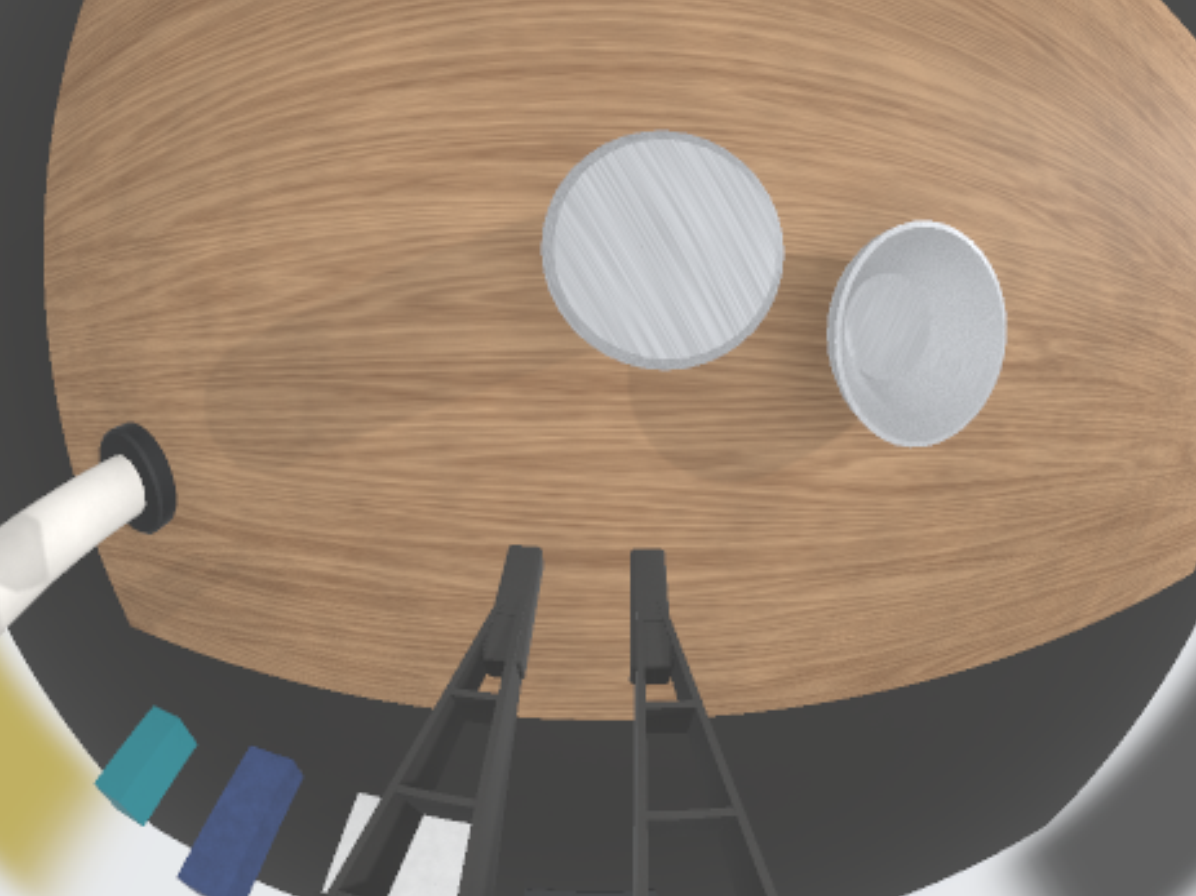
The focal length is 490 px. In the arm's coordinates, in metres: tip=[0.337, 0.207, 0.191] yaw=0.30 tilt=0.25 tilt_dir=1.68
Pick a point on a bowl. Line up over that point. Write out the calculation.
Bowl: at (918, 334)
Spot straight below the gripper: (591, 431)
Offset right in the image ≈ 0.192 m
Offset up in the image ≈ 0.060 m
Image right, in the arm's axes = (cos(yaw), sin(yaw)) = (cos(0.30), sin(0.30)) = (0.955, 0.296)
Image up, in the arm's axes = (-sin(yaw), cos(yaw)) = (-0.296, 0.955)
Move = offset right * image right + offset up * image up = 0.192 * (0.955, 0.296) + 0.060 * (-0.296, 0.955) = (0.166, 0.114) m
Goal = tip + move = (0.337, 0.207) + (0.166, 0.114) = (0.503, 0.321) m
Length of the move = sqrt(0.166^2 + 0.114^2) = 0.201 m
Lined up before the move (within 0.02 m)? 0.201 >= 0.02, so no
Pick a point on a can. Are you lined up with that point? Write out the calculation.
Can: at (662, 249)
Spot straight below the gripper: (591, 431)
Offset right in the image ≈ 0.022 m
Offset up in the image ≈ 0.089 m
Image right, in the arm's axes = (cos(yaw), sin(yaw)) = (cos(0.30), sin(0.30)) = (0.955, 0.296)
Image up, in the arm's axes = (-sin(yaw), cos(yaw)) = (-0.296, 0.955)
Move = offset right * image right + offset up * image up = 0.022 * (0.955, 0.296) + 0.089 * (-0.296, 0.955) = (-0.005, 0.092) m
Goal = tip + move = (0.337, 0.207) + (-0.005, 0.092) = (0.332, 0.299) m
Length of the move = sqrt((-0.005)^2 + 0.092^2) = 0.092 m
Lined up (within 0.02 m)? 0.092 >= 0.02, so no
